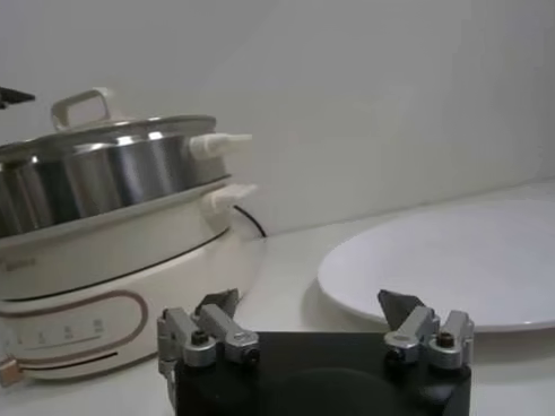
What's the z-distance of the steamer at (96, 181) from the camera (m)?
~0.334 m
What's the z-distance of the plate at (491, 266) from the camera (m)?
~0.356 m
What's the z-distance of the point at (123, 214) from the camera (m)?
~0.340 m
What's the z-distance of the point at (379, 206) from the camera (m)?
~0.731 m
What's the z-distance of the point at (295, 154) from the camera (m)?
~0.732 m
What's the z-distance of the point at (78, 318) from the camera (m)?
~0.338 m
